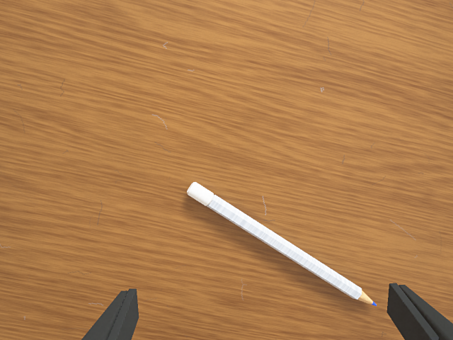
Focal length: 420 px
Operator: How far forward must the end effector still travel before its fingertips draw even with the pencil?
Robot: 4.5 in
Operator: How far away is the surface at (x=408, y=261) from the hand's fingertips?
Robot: 6.8 in
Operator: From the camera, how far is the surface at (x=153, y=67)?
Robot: 8.8 in
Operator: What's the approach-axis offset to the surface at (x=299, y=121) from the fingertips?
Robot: 4.7 in
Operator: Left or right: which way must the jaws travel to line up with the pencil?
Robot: right
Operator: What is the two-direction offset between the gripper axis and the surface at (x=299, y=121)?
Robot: 1.2 in to the right / 1.6 in up
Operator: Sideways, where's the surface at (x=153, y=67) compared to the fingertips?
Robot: 2.0 in to the left
